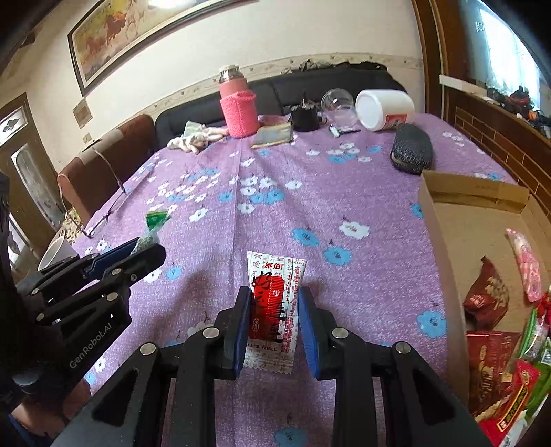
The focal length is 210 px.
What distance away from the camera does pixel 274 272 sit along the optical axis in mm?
125

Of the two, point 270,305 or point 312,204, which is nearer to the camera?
point 270,305

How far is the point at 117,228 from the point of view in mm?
299

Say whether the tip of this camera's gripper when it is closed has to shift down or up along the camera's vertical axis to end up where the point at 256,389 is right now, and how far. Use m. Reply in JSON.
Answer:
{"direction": "down", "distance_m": 0.065}

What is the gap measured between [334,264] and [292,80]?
1.403 metres

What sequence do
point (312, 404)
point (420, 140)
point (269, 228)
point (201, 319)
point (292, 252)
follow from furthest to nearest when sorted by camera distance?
point (420, 140), point (269, 228), point (292, 252), point (201, 319), point (312, 404)

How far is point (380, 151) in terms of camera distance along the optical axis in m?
0.290

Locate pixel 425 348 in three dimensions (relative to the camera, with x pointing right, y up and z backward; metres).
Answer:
(0.106, -0.077, -0.102)

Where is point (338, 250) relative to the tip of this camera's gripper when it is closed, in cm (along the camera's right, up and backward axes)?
(5.6, 2.5, -4.8)

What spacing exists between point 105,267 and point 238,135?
17.04 inches

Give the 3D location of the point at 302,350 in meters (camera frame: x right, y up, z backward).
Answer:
(0.021, -0.076, -0.127)

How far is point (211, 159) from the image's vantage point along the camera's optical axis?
0.412 meters

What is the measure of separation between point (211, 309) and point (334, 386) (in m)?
0.113

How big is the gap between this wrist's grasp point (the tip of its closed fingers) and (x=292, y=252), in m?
0.063

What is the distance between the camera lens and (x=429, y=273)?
0.459ft

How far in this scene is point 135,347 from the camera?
5.85 inches

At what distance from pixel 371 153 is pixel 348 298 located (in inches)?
9.79

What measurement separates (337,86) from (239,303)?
4.740 ft

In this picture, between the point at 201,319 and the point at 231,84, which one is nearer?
the point at 201,319

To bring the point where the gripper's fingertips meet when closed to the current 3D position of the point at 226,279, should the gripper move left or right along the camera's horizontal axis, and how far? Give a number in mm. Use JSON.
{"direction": "left", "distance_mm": 41}

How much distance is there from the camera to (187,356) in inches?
2.43

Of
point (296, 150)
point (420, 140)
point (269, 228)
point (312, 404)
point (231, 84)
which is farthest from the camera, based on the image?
point (231, 84)

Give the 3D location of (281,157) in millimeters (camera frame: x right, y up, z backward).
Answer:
(15, 131, -329)

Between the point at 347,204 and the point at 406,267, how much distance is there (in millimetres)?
95

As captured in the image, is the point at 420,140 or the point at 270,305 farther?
the point at 420,140

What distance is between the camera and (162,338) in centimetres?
15.3

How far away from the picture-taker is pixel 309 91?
1.103m
